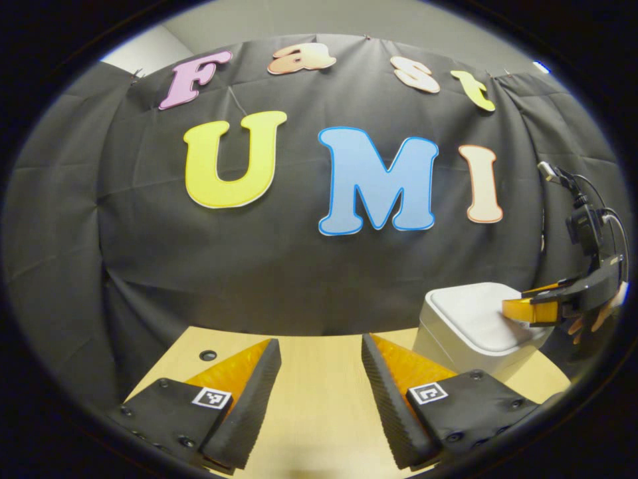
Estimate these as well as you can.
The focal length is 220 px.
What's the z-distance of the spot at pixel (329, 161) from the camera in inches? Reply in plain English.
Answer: The spot at pixel (329, 161) sits 21.4 in from the camera.
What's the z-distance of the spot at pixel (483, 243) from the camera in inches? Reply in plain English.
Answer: The spot at pixel (483, 243) sits 23.0 in from the camera.
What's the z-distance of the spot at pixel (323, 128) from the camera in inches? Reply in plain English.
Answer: The spot at pixel (323, 128) sits 21.0 in from the camera.
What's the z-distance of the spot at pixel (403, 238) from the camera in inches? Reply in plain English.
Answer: The spot at pixel (403, 238) sits 22.6 in from the camera.
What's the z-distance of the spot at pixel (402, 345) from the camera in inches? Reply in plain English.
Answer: The spot at pixel (402, 345) sits 22.0 in from the camera.
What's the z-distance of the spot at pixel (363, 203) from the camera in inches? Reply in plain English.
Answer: The spot at pixel (363, 203) sits 22.1 in from the camera.
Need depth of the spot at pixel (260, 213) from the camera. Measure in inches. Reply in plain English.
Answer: Relative to the camera, the spot at pixel (260, 213) sits at a depth of 22.2 in.
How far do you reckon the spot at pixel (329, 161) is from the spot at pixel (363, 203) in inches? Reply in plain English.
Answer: The estimated distance from the spot at pixel (363, 203) to the spot at pixel (329, 161) is 6.4 in.
